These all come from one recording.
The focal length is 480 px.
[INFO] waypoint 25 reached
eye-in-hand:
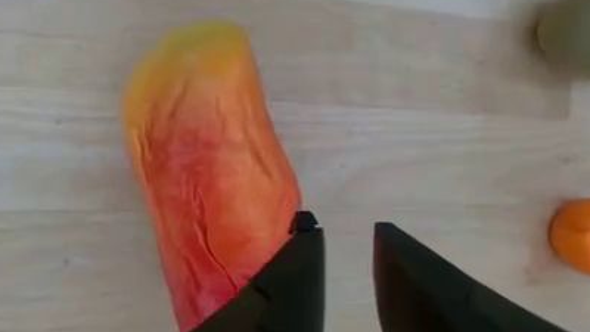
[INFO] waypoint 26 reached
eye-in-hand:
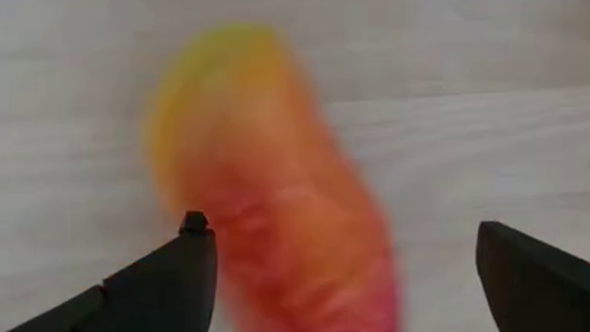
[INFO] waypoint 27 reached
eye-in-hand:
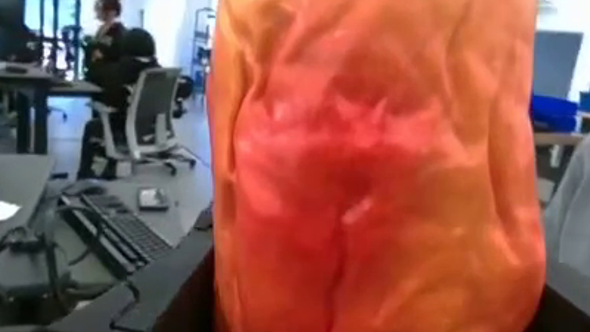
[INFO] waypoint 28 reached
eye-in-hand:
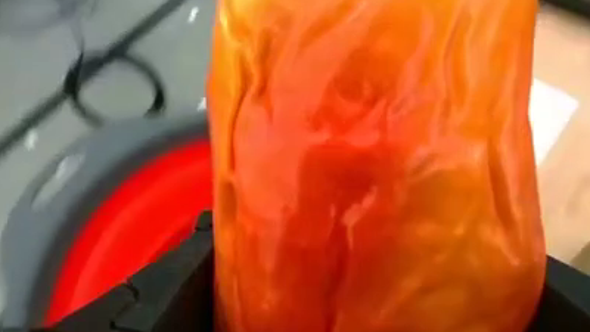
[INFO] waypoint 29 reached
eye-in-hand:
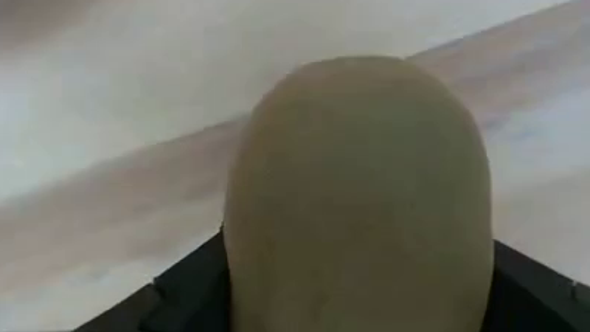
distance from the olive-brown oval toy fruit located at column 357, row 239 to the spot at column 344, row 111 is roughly 0.020 metres
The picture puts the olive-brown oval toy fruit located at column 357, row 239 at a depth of 0.074 metres.
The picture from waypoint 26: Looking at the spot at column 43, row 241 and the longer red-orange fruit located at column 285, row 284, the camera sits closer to the longer red-orange fruit located at column 285, row 284.
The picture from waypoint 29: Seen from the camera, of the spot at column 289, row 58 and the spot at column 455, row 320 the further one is the spot at column 289, row 58.
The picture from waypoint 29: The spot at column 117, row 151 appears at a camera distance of 0.131 metres.
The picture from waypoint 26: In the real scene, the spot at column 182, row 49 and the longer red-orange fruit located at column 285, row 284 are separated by 0.084 metres, point to point.
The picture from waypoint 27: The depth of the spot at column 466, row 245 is 0.065 metres.
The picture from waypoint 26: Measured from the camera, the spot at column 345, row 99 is 0.174 metres away.
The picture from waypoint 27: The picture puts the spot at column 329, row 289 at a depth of 0.066 metres.
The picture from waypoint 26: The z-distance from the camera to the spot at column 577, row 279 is 0.075 metres.
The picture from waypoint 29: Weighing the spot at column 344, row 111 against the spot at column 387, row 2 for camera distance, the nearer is the spot at column 344, row 111.
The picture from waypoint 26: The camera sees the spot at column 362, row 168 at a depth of 0.180 metres.
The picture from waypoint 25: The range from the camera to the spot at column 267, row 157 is 0.161 metres.
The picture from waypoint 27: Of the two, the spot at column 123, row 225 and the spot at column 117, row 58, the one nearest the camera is the spot at column 123, row 225.
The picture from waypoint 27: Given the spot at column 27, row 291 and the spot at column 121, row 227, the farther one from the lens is the spot at column 121, row 227.
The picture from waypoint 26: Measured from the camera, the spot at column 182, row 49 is 0.156 metres away.
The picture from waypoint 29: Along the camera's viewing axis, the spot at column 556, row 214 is 0.138 metres out.
